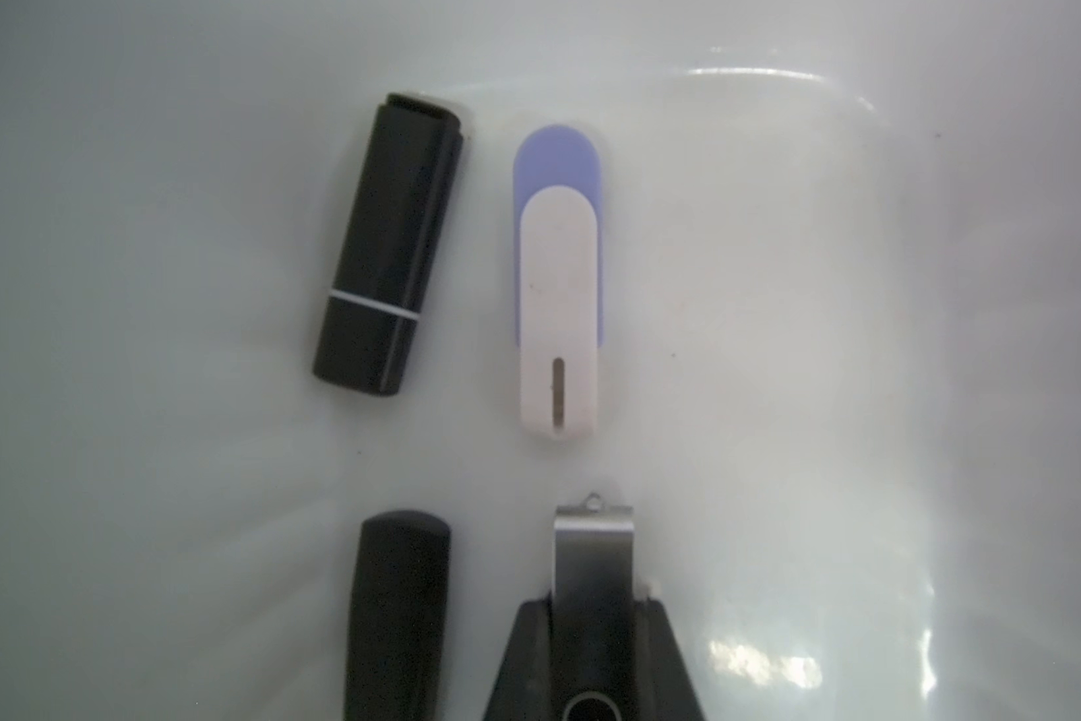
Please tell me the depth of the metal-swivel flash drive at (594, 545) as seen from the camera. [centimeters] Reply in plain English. Seen from the camera, the metal-swivel flash drive at (594, 545) lies at a depth of 9.0 cm.
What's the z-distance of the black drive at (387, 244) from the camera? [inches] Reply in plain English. In camera coordinates, the black drive at (387, 244) has a depth of 3.5 in.
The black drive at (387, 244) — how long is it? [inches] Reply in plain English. The longest measurement of the black drive at (387, 244) is around 2.2 in.
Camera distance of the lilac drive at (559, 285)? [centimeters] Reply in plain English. The lilac drive at (559, 285) has a depth from the camera of 9.1 cm.
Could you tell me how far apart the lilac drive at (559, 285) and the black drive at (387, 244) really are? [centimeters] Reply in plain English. The lilac drive at (559, 285) and the black drive at (387, 244) sit about 3.5 cm from each other.
